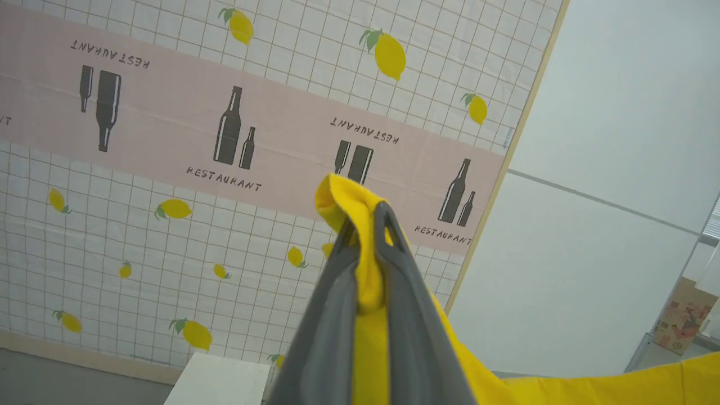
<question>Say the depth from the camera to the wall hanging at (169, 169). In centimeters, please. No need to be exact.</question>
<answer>about 62cm</answer>
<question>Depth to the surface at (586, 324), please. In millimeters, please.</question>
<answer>about 1132mm</answer>
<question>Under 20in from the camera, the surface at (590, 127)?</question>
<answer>no</answer>
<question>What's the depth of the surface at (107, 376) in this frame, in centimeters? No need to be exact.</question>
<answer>about 73cm</answer>
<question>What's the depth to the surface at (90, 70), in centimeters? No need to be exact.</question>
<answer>about 55cm</answer>
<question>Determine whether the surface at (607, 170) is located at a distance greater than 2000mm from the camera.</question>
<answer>no</answer>
